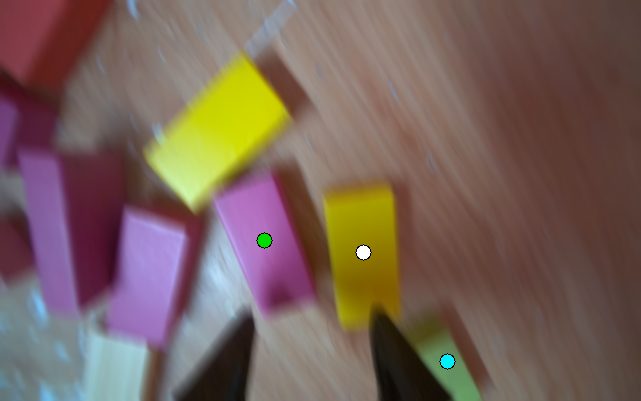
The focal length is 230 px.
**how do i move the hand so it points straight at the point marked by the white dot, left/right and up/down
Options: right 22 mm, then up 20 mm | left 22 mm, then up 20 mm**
right 22 mm, then up 20 mm

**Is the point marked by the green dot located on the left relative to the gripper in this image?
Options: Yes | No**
Yes

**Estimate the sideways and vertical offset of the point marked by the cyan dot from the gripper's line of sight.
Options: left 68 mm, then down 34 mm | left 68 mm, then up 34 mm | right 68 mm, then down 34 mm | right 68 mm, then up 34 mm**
right 68 mm, then down 34 mm

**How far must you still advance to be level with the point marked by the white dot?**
20 mm.

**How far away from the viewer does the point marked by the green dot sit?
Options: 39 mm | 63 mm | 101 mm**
101 mm

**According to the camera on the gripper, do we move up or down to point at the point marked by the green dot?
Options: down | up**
up

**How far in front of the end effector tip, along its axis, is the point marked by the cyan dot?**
6 mm.

